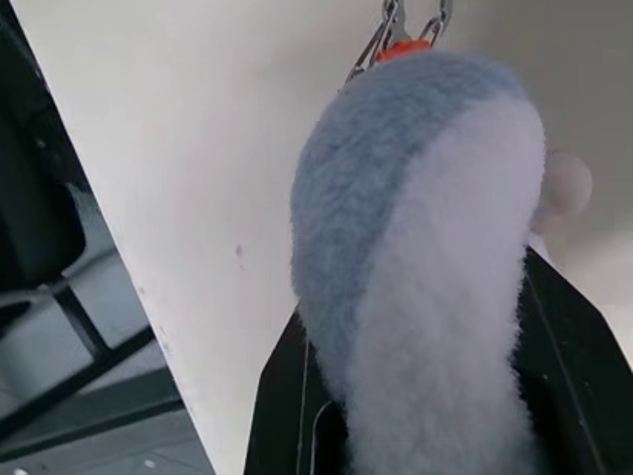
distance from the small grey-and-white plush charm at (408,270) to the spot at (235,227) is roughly 0.101 meters
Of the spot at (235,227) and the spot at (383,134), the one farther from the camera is the spot at (235,227).
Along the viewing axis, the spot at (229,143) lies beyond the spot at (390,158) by 0.090 meters.
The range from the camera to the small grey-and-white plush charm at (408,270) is 0.061 meters.
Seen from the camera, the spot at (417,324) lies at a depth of 0.062 meters.
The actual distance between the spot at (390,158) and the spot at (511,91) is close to 0.019 meters.
